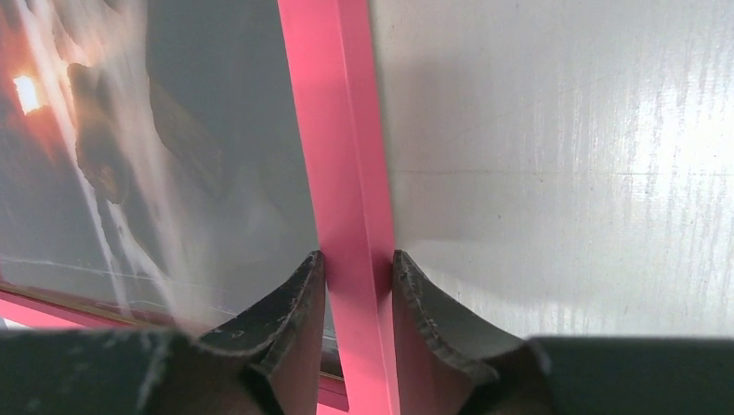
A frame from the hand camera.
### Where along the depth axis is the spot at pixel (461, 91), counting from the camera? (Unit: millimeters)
about 128 millimeters

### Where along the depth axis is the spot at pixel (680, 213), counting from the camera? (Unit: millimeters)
about 111 millimeters

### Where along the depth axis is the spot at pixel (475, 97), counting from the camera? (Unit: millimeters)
about 127 millimeters

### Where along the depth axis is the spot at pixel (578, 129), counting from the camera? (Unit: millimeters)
about 117 millimeters

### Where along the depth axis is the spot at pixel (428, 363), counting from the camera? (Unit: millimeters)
about 63 millimeters

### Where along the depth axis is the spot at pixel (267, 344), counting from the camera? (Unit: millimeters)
about 66 millimeters

